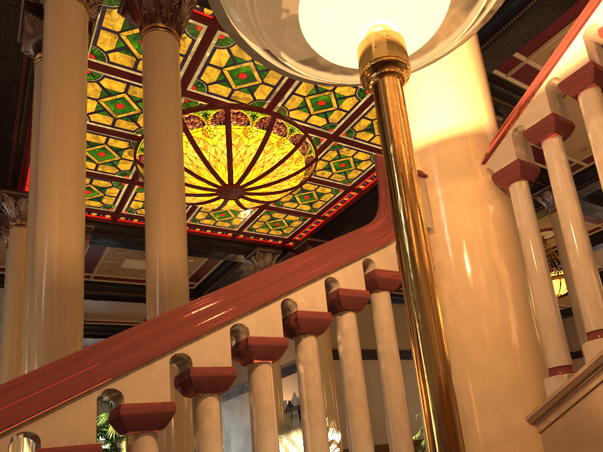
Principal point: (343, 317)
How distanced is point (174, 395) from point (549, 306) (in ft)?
10.8

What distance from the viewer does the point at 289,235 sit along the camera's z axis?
38.7ft

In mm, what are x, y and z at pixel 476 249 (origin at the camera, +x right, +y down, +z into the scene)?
(394, -201, 1513)

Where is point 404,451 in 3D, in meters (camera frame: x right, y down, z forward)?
(0.16, 0.34, 1.30)

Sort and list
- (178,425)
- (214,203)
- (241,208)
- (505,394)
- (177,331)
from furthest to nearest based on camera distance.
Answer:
(241,208)
(214,203)
(178,425)
(505,394)
(177,331)

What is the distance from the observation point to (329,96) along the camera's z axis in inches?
291

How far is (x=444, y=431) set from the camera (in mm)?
672

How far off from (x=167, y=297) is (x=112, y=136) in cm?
471

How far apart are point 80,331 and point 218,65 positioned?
4.32 m

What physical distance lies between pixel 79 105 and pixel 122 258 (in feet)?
26.6

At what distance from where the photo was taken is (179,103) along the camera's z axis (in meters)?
4.87

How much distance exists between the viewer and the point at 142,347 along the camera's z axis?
99 centimetres

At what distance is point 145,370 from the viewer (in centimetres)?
97

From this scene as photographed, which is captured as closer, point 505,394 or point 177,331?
point 177,331

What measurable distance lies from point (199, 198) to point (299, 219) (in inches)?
110

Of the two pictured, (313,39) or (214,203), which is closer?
(313,39)

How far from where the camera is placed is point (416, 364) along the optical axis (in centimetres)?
71

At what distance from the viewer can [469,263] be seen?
151cm

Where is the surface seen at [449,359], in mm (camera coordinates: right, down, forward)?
(150, 58, 710)

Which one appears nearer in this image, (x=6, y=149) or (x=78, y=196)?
(x=78, y=196)

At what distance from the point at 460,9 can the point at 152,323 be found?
2.73 feet

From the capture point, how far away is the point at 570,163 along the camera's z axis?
405 inches

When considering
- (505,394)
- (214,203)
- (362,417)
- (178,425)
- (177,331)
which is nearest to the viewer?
(177,331)
